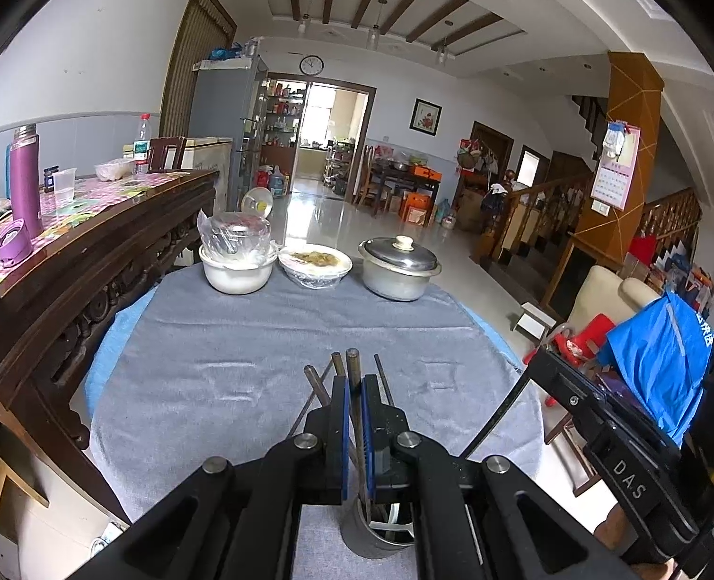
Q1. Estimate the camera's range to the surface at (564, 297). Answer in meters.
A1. Roughly 2.009 meters from the viewpoint.

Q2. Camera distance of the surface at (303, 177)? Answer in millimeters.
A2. Its depth is about 4889 millimeters.

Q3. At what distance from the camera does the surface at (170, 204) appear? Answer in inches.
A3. I'd say 24.2 inches.

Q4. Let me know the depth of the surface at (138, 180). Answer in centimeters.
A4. 64.4 centimeters, roughly.

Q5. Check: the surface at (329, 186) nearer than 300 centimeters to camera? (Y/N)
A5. N

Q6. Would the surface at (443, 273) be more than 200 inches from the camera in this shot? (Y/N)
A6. N

